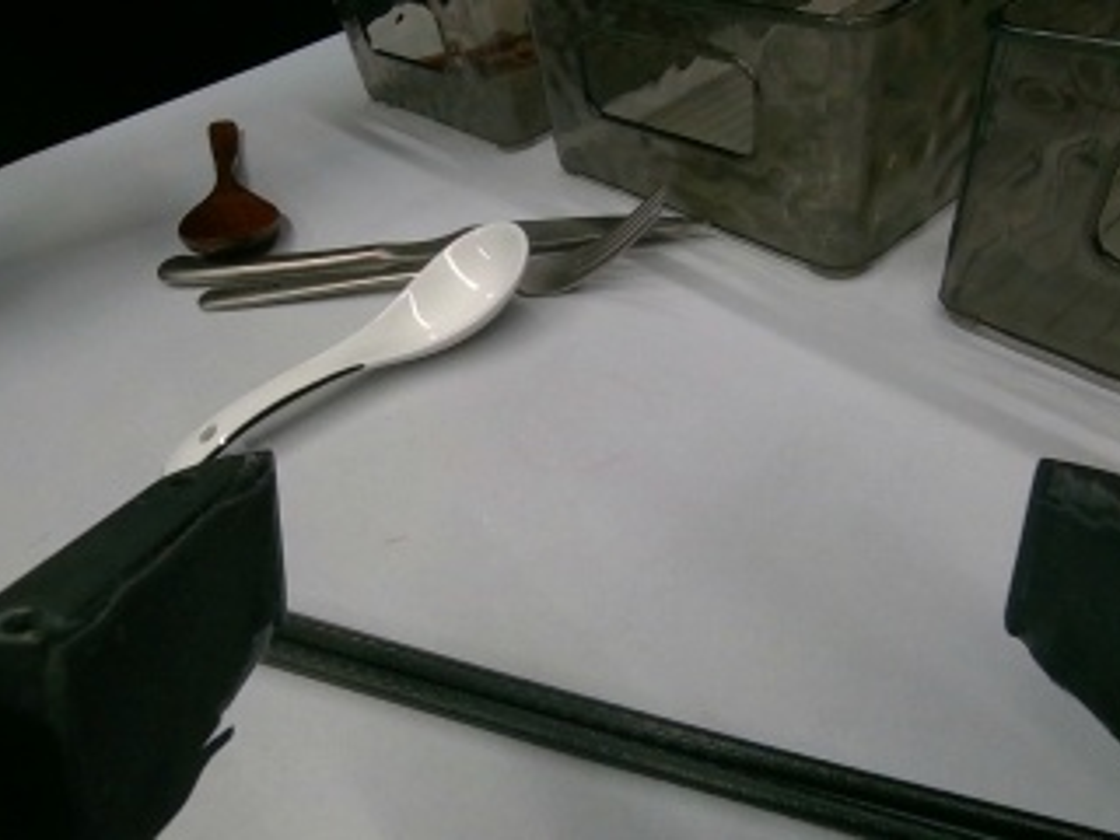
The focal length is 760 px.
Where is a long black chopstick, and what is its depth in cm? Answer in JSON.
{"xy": [862, 803], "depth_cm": 13.0}
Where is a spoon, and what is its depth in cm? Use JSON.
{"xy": [456, 295], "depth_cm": 24.6}
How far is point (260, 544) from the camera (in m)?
0.083
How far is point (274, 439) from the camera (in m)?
0.235
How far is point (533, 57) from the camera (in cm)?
33.0
